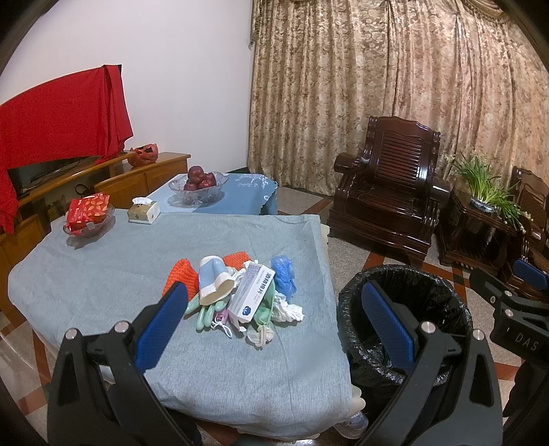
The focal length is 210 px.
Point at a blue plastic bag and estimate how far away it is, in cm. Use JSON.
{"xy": [284, 276], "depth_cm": 39.1}
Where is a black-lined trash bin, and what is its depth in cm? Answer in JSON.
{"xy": [429, 296], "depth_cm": 42.6}
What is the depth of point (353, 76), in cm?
165.7
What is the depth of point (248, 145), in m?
2.744
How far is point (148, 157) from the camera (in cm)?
132.4
